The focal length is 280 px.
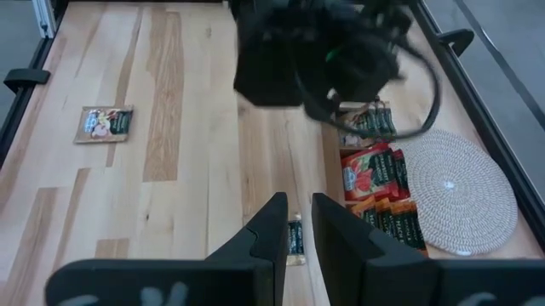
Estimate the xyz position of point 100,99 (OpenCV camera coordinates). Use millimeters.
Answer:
(-272, -87, 433)

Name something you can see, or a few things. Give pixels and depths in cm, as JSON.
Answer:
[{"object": "loose sachet", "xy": [295, 235], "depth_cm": 35.3}]

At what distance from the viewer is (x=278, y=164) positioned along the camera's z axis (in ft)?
1.326

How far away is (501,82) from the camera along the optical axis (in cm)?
189.2

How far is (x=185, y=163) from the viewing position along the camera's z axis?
0.392m

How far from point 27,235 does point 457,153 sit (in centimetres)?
60.0

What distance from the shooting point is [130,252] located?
0.330 meters

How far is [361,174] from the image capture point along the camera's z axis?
34.8 centimetres

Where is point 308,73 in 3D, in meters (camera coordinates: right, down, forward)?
(0.024, -0.056, 0.188)

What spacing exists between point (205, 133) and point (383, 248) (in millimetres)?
383

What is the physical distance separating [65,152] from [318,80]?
377 mm

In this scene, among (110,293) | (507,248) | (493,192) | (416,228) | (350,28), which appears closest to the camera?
(110,293)

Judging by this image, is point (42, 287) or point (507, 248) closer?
point (42, 287)

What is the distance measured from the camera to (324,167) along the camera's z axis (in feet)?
1.330

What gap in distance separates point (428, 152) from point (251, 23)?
1.192ft

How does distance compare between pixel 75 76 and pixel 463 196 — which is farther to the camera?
pixel 75 76

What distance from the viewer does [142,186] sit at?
37.1 cm

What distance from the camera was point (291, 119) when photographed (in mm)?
446
